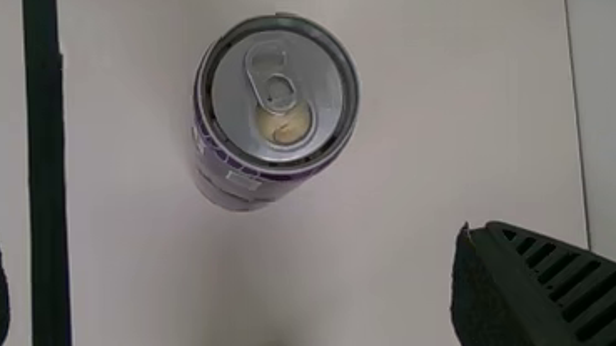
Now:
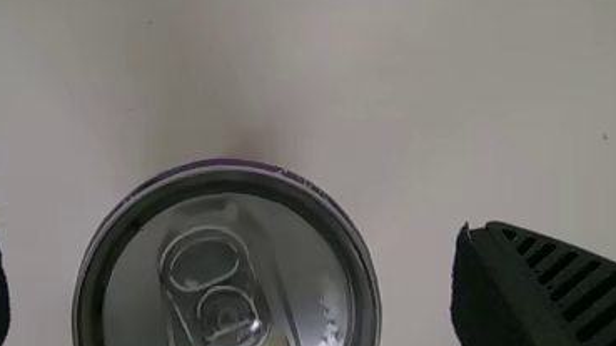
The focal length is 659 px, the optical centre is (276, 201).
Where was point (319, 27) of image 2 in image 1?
[306, 15]
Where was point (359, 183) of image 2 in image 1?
hidden
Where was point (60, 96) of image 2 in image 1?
[122, 56]
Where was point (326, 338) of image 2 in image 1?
[332, 109]
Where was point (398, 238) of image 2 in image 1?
[364, 163]
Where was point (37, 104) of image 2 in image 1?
[105, 61]
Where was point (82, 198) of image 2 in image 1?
[136, 129]
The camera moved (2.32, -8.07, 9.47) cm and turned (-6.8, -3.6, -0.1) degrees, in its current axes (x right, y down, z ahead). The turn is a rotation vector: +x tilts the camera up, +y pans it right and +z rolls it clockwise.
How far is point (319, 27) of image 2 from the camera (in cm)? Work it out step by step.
In image 1: (306, 15)
Lens distortion: small
With the camera's turn undone = (306, 15) rotated by (6.8, 3.6, 0.1) degrees = (350, -74)
Shift in y = -74 − 27 = -101 px
Pixels from centre = -74 − 201 = -275 px
Depth = (focal length × move down − pixels from centre × move ahead) ÷ shift = (659 × (-8.07) − (-275) × 9.47) ÷ (-101) = (-5318.13 − (-2604.25)) ÷ (-101) = -2713.88 ÷ (-101) = 26.9 cm
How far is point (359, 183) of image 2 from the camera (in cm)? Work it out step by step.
In image 1: hidden, so can't triangulate
Depth by eye ≈ 26.9 cm
